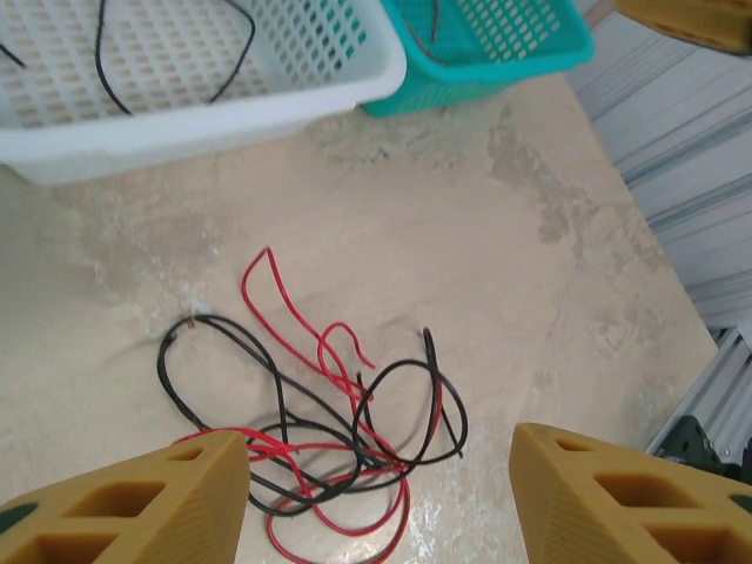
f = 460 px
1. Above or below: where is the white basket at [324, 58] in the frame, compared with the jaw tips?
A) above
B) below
A) above
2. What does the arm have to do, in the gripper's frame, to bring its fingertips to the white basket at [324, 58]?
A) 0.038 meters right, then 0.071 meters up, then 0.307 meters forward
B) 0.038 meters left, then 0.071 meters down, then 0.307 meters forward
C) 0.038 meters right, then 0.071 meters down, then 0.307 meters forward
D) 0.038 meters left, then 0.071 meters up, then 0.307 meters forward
D) 0.038 meters left, then 0.071 meters up, then 0.307 meters forward
